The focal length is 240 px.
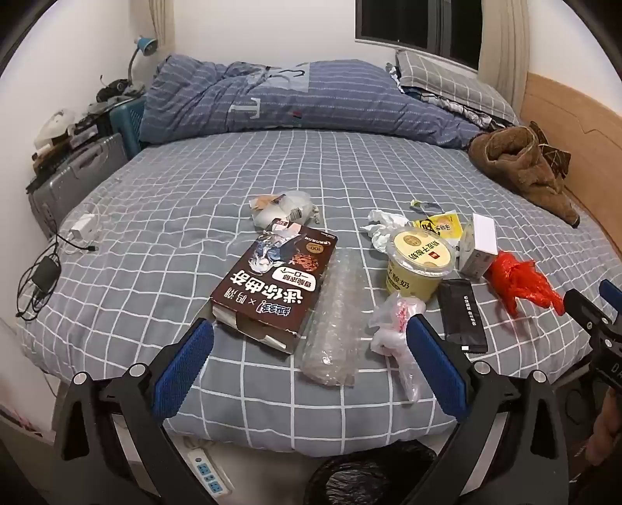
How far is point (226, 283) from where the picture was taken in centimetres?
22.8

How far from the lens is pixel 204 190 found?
0.484m

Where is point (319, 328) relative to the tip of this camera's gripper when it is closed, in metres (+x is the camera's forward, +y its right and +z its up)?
(0.081, 0.010, -0.032)

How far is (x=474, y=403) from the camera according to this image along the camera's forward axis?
0.158 feet

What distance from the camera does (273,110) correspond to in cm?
78.1

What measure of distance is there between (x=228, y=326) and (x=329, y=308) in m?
0.113

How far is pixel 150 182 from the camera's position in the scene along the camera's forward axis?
1.772 ft

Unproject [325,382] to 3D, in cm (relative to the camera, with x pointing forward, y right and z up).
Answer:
(20.1, 1.6, -11.8)

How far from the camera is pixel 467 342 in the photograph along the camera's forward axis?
0.715 ft

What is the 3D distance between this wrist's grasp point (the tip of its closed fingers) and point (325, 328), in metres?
0.088

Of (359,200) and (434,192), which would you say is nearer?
(359,200)

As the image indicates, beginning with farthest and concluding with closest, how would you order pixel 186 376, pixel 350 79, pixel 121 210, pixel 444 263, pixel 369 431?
pixel 350 79 → pixel 121 210 → pixel 444 263 → pixel 369 431 → pixel 186 376

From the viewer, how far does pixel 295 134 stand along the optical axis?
0.813 m

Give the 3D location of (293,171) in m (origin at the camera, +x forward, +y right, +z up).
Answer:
(0.550, -0.036, 0.200)

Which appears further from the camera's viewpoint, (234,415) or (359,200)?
(359,200)

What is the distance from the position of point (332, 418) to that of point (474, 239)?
28.7cm

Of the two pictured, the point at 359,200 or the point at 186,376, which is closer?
the point at 186,376

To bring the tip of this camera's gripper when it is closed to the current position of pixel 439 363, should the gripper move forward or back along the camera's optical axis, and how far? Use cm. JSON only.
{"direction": "back", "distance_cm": 5.7}

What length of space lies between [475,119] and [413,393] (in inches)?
45.35

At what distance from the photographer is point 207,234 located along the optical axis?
1.189ft

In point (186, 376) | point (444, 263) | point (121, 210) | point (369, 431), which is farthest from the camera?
point (121, 210)

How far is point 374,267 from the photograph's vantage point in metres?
0.325

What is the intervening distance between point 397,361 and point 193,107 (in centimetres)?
102.7

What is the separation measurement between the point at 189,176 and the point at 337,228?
42.9cm

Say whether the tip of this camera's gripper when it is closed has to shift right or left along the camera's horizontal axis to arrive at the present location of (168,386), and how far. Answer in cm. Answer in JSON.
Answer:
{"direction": "left", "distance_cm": 4.6}

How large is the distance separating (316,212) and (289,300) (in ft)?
0.691

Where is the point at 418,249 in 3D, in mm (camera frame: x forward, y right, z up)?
(254, 126, 6)
